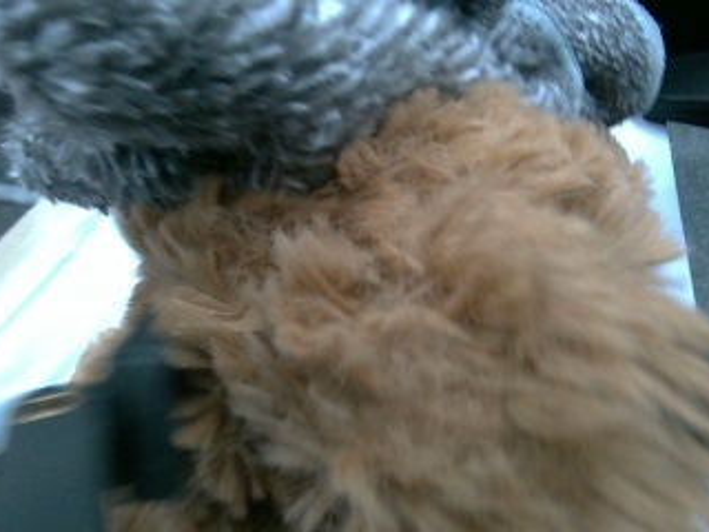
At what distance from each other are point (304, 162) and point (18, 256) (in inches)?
17.83

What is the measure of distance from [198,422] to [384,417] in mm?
28

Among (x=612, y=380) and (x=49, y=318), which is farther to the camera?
(x=49, y=318)

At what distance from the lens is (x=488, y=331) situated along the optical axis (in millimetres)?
61

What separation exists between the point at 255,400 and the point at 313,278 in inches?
0.74

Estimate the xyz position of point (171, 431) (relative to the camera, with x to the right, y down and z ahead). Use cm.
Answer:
(-2.7, 2.4, 7.0)

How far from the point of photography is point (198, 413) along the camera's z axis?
0.230 ft

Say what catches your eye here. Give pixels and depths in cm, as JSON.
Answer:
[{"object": "brown plush toy", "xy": [435, 333], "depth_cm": 6.2}]

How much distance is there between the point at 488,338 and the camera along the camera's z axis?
61 mm

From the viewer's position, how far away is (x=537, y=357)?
59mm

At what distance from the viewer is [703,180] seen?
3.723 ft

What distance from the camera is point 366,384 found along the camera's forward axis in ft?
0.204

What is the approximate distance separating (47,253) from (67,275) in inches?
1.76

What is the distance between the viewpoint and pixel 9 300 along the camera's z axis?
380 millimetres

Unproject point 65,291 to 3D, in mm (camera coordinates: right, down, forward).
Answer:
(-230, 20, 376)

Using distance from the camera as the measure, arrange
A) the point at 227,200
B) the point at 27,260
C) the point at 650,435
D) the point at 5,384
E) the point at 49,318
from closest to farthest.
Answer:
the point at 650,435 → the point at 227,200 → the point at 5,384 → the point at 49,318 → the point at 27,260

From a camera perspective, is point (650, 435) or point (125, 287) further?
point (125, 287)

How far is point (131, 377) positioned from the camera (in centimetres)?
6.8
